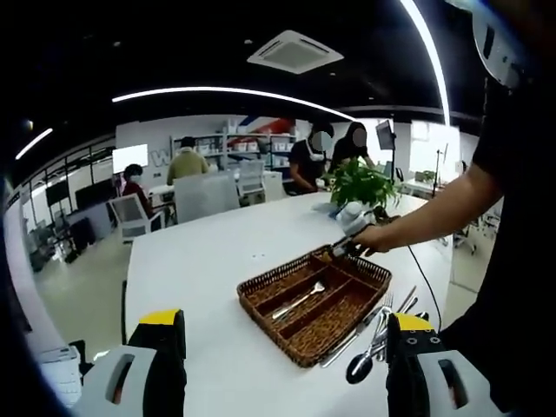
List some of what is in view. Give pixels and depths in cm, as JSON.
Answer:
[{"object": "tabletop", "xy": [200, 261], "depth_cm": 60.7}]

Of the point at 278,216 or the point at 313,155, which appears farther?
the point at 313,155

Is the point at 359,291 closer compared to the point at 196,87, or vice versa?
the point at 359,291

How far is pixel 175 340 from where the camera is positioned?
67 mm

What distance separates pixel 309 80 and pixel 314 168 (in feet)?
9.884

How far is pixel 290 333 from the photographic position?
1.101ft

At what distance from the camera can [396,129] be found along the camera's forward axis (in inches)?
168.76

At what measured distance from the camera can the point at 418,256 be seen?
59.7 centimetres

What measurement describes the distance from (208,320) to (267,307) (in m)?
0.149

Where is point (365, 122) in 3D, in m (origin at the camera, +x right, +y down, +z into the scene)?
(2.494, -3.364, 4.876)

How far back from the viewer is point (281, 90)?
3726 mm

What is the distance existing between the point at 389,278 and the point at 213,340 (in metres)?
0.461

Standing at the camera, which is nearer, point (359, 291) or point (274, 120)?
point (359, 291)

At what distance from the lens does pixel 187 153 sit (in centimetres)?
200.1

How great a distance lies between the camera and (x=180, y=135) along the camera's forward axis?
4.244m

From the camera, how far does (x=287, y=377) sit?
24.5 centimetres

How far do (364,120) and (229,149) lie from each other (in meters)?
4.414

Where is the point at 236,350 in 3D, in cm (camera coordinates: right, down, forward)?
(-10.3, 25.0, 29.6)
